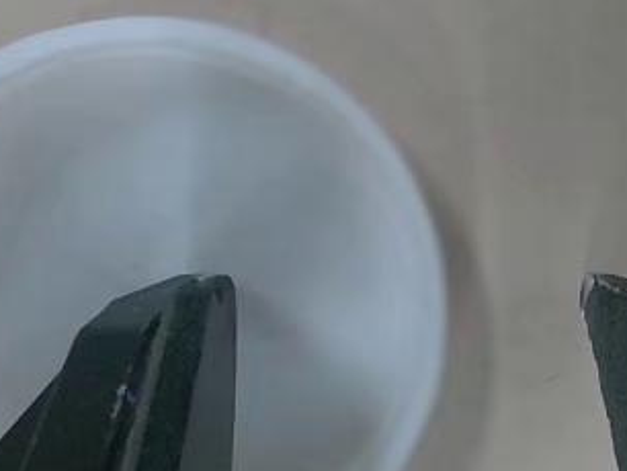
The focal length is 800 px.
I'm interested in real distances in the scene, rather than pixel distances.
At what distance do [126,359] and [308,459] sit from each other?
0.126 feet

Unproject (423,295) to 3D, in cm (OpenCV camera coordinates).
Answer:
(1.4, 0.8, 10.2)

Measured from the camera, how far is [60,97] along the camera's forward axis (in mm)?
95

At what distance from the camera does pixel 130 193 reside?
3.90 inches

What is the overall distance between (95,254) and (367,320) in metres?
0.035

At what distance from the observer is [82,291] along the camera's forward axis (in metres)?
0.100

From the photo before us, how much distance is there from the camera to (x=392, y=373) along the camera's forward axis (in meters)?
0.102

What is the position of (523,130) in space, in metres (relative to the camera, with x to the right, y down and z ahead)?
(0.027, -0.014, 0.103)

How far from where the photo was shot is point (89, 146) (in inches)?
3.83

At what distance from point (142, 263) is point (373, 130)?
0.108ft

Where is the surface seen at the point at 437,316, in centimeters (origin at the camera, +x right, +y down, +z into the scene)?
(1.6, 1.0, 10.2)

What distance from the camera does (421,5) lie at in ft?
0.331

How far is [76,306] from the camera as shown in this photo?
0.327ft

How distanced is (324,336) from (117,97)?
0.126ft

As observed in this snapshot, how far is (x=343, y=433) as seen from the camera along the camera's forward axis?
102 millimetres

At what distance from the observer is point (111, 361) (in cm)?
7.2

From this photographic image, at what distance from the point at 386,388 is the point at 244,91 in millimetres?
41
